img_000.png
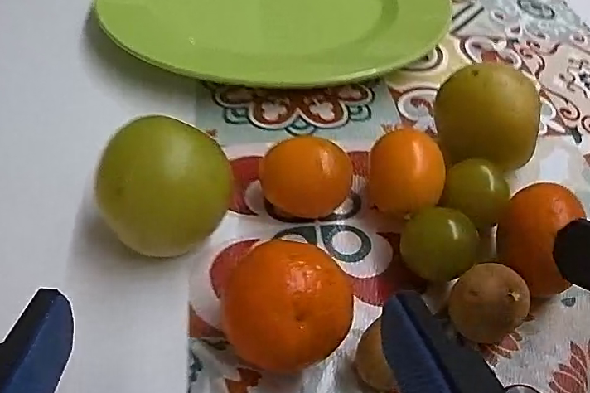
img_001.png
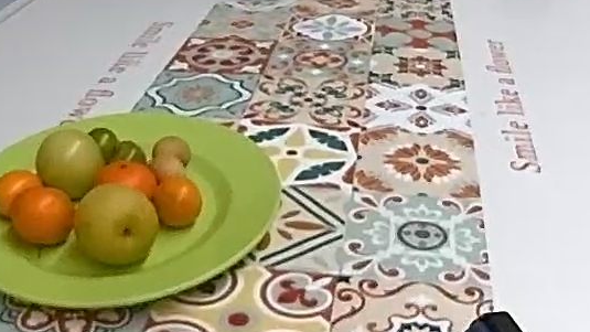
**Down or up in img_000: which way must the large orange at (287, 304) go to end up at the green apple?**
up

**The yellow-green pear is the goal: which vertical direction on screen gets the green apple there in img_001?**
down

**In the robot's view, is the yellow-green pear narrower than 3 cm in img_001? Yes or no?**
no

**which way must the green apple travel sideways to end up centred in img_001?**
right

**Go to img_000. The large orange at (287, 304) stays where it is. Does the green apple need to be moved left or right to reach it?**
right

